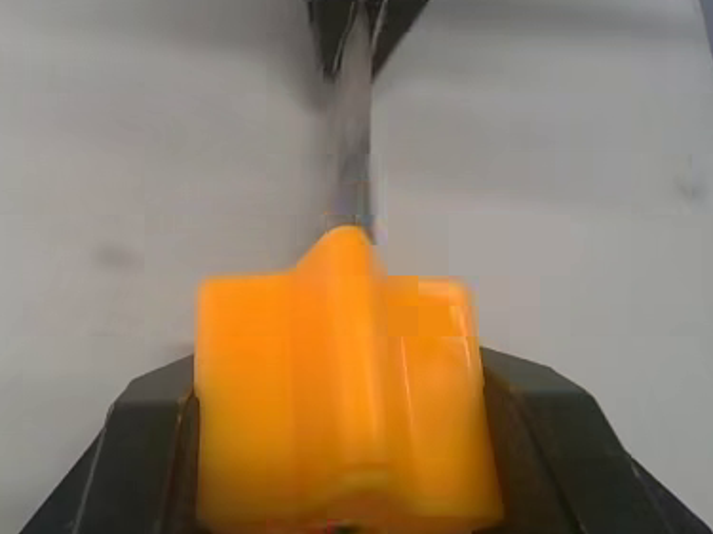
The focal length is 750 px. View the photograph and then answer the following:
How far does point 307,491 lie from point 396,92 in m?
0.082

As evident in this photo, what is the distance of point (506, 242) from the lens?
0.122 meters

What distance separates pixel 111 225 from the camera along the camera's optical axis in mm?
111

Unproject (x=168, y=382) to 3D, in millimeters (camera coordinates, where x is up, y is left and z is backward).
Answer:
(-13, 21, -82)

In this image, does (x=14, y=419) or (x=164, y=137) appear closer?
(x=14, y=419)

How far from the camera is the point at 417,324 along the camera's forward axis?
88 mm

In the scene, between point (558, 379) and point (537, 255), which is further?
point (537, 255)

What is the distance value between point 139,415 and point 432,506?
3.1 cm

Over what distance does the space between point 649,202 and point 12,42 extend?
114 mm

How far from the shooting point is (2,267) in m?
0.105

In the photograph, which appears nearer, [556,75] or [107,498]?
[107,498]

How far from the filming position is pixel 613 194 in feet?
0.436

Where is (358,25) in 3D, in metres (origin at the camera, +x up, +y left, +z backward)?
(0.039, 0.000, -0.123)

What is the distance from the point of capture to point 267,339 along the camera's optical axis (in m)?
0.084

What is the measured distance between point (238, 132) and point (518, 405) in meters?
0.069

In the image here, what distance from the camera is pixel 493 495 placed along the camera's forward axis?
7.8cm

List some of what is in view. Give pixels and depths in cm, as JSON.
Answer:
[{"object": "orange-yellow block", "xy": [343, 401], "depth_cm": 7.4}]

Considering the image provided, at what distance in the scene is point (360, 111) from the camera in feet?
0.410
